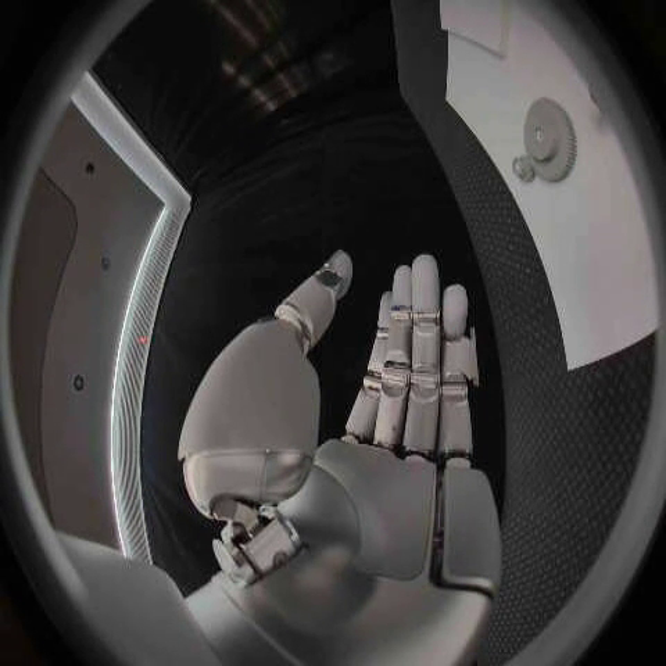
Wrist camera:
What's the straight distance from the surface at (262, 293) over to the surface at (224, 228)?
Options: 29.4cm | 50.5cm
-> 50.5cm
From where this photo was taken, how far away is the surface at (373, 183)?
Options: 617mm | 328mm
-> 617mm
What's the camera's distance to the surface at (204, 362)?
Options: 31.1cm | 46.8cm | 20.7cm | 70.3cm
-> 70.3cm
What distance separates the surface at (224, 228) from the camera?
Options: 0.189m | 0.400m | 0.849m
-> 0.849m
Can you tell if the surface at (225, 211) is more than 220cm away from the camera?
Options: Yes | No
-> No
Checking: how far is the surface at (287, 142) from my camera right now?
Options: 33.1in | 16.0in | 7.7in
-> 33.1in
